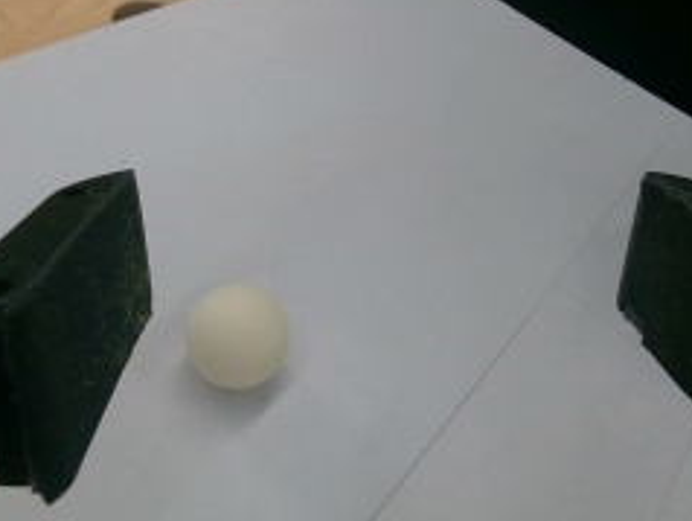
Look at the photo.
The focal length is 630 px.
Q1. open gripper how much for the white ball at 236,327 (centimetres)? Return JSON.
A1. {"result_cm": 3.7}

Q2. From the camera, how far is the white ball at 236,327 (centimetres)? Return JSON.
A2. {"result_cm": 23.4}

